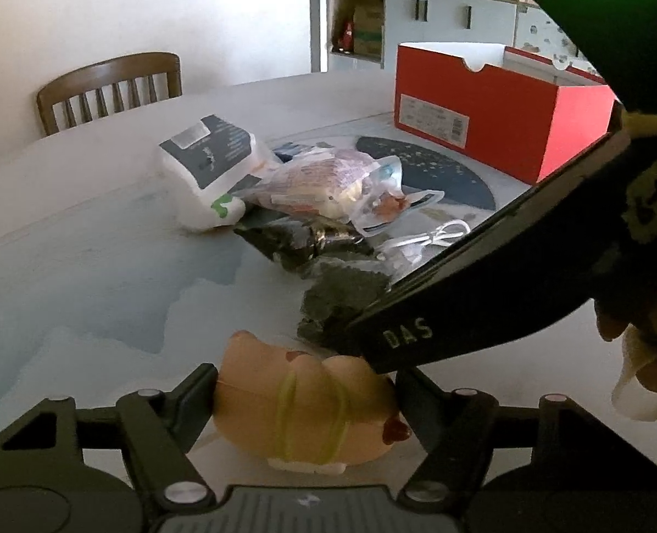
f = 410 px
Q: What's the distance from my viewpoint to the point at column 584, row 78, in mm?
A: 490
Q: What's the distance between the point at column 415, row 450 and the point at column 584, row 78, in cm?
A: 60.2
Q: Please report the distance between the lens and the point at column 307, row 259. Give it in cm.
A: 22.9
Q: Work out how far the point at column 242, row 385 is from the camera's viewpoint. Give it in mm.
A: 125
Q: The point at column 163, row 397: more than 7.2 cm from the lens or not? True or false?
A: True.
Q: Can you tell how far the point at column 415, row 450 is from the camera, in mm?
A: 167
